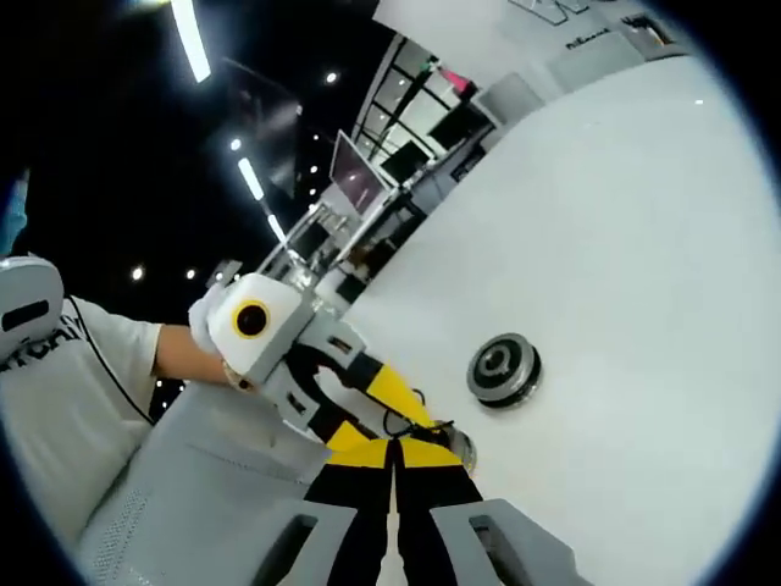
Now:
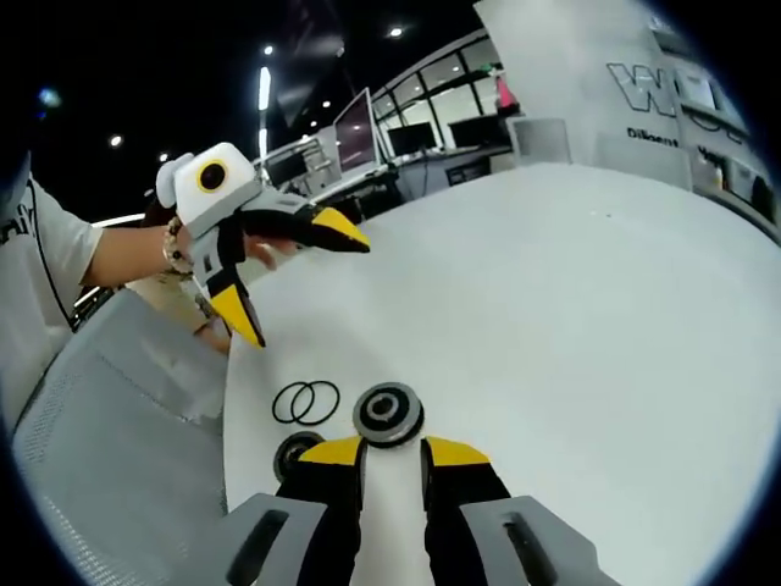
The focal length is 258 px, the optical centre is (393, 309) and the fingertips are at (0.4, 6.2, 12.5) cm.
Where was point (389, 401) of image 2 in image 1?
[500, 353]
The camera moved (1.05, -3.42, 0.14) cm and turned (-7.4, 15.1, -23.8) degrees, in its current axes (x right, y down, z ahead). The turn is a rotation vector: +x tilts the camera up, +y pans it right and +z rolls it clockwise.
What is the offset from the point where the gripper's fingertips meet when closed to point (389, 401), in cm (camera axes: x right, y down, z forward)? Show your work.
Same point in image 1: (500, 353)
Lens distortion: small
With the camera's turn undone = (500, 353) rotated by (7.4, -15.1, 23.8) degrees = (409, 341)
Parallax in y = 341 - 401 = -60 px
Pixels from centre = 341 - 309 = 32 px
Depth = (focal length · move down - pixels from centre · move ahead) / parallax = (258 · (-3.42) - 32 · 0.14) / (-60) = (-882.36 - 4.48) / (-60) = -886.84 / (-60) = 14.8 cm
Right of the camera ≈ -0.2 cm
Down from the camera ≈ 5.5 cm
From the fingertips = (right, down, depth) - fingertips = (-0.2, 5.5, 14.8) - (0.4, 6.2, 12.5) = (-0.6, -0.7, 2.3) cm
Would the fingertips close on that exact spot? no
